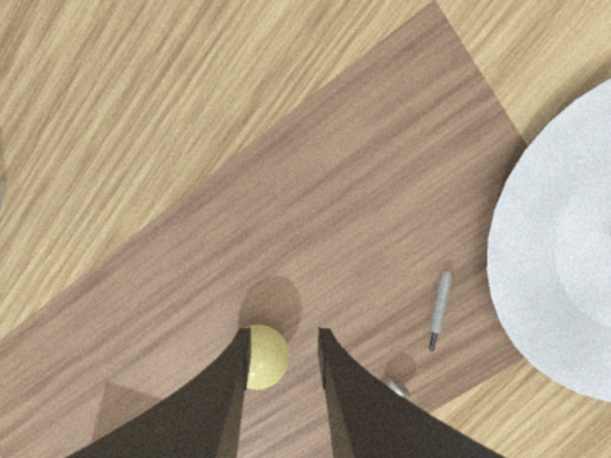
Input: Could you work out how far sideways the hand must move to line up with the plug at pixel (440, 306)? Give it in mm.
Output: The lateral move that lines the hand up with the plug at pixel (440, 306) is 98 millimeters right.
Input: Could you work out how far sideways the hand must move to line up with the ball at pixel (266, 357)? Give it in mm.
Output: The lateral move that lines the hand up with the ball at pixel (266, 357) is 10 millimeters left.
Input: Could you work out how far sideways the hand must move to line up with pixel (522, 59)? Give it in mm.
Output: The lateral move that lines the hand up with pixel (522, 59) is 134 millimeters right.
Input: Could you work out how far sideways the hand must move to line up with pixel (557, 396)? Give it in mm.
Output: The lateral move that lines the hand up with pixel (557, 396) is 183 millimeters right.
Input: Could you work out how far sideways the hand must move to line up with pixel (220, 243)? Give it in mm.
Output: The lateral move that lines the hand up with pixel (220, 243) is 41 millimeters left.
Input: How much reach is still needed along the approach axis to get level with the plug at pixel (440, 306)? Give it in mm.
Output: The approach depth from the fingertips to the plug at pixel (440, 306) is about 115 millimeters.
